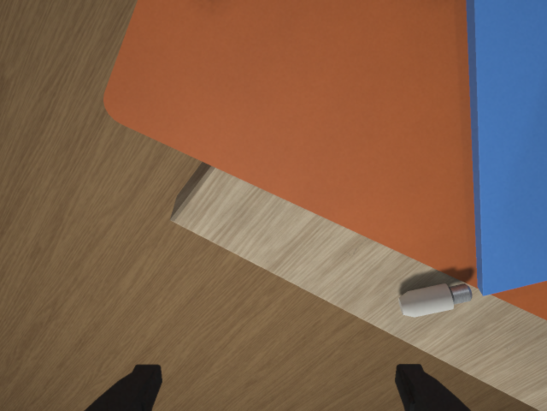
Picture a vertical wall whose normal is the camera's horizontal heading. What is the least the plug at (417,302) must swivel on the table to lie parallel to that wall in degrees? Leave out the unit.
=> 15
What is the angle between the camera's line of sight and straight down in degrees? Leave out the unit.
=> 35
